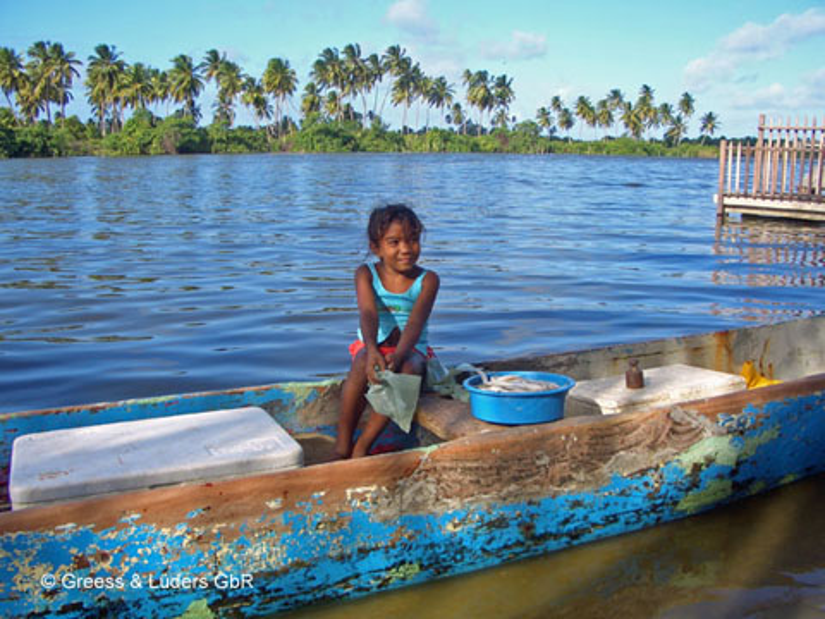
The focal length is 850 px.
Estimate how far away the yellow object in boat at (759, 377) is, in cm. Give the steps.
Edges: (745, 361), (777, 384)
True size ≈ 25.4 cm
Size in the image = sqrt((777 - 745)^2 + (384 - 361)^2) = 39 px
Distance = focal length * true size / size in the image = 850 * 25.4 / 39 = 553.6 cm
